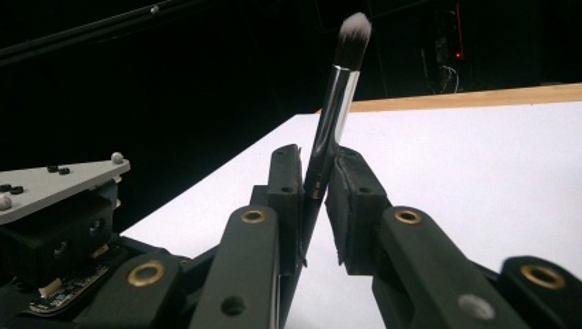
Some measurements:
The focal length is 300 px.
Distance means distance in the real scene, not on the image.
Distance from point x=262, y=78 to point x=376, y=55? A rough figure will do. 0.5 meters
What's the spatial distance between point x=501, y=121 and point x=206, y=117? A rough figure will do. 1.1 meters
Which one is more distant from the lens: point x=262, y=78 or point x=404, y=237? point x=262, y=78
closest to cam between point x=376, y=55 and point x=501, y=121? point x=501, y=121
